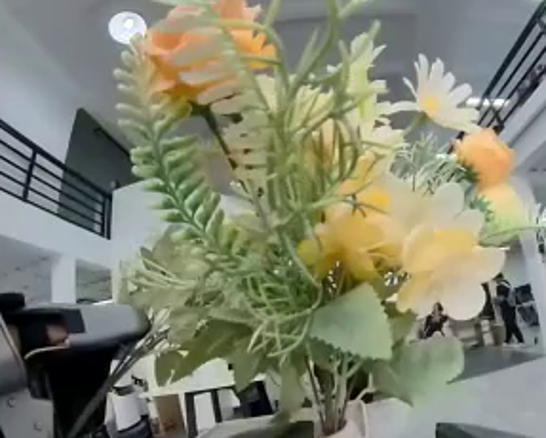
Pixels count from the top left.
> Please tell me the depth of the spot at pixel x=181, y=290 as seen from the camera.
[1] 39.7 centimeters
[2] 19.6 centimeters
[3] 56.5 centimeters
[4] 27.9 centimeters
[4]
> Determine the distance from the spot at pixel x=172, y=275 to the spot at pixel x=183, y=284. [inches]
0.6 inches.
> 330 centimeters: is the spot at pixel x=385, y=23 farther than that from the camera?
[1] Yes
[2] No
[1]
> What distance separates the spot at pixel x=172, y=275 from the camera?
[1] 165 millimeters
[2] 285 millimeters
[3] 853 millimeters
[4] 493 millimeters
[2]
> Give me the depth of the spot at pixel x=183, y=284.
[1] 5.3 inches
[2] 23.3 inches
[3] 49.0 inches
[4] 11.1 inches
[4]
